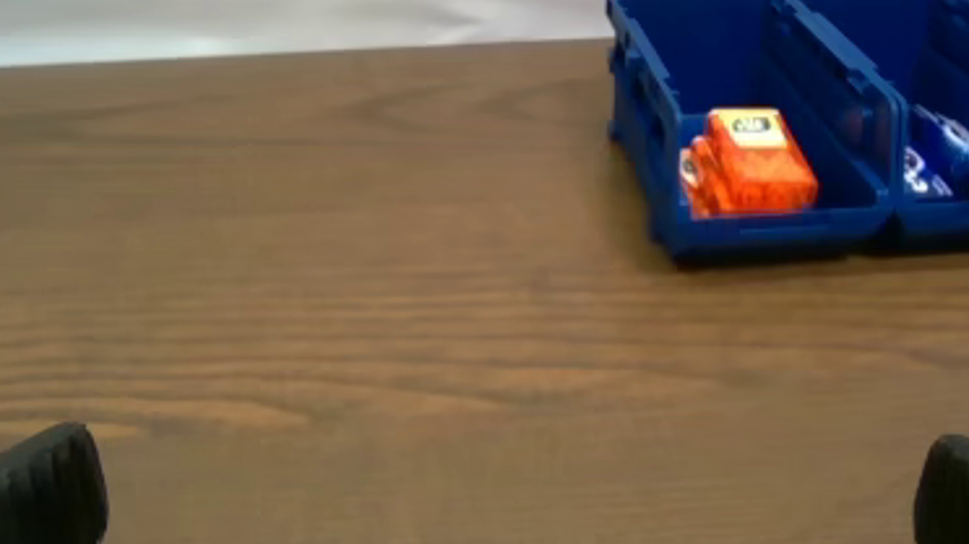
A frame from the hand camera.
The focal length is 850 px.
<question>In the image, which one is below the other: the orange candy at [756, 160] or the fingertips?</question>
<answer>the fingertips</answer>
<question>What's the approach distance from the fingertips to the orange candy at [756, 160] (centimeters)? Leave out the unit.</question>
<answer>28.5</answer>
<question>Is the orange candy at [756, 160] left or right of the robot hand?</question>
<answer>right</answer>
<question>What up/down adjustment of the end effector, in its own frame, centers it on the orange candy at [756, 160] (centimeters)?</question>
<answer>down: 9.3</answer>
